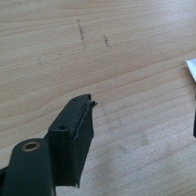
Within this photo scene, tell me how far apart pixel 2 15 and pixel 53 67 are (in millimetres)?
98

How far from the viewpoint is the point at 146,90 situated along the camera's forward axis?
15.9cm

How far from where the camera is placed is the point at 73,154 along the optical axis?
0.240 feet

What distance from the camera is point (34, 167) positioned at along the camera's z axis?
60 mm

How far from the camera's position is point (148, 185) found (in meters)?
0.125

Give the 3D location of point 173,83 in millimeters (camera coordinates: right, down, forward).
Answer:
(62, -12, 158)

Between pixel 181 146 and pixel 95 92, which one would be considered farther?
pixel 95 92

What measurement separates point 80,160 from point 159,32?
15.4cm

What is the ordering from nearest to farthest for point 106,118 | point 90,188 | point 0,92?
point 90,188 → point 106,118 → point 0,92

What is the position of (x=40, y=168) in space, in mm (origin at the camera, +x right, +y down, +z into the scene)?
(-16, 20, 59)

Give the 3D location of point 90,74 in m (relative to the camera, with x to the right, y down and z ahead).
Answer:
(-0.006, -0.020, 0.174)

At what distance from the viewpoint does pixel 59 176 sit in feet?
0.247

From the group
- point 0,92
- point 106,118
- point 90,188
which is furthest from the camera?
point 0,92

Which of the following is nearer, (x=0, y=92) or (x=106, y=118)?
(x=106, y=118)

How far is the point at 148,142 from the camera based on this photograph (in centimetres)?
13.8

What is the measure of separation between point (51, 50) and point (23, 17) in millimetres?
63

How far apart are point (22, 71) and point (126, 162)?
0.397 ft

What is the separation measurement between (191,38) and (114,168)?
0.136m

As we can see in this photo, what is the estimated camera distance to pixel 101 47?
0.187 meters

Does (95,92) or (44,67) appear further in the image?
(44,67)

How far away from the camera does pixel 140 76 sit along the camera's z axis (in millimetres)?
166

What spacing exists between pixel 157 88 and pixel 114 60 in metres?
0.046

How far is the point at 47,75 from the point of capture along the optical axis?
18.0 centimetres
